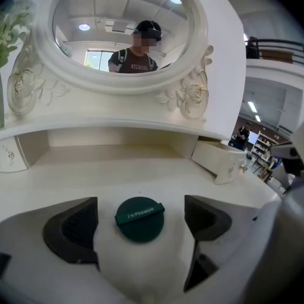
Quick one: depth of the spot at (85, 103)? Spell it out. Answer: Seventeen centimetres
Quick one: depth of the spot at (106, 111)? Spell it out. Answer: Twenty centimetres
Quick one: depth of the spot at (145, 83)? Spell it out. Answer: Nineteen centimetres
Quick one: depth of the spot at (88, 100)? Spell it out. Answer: Seventeen centimetres
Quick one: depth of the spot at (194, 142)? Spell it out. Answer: Twenty-three centimetres
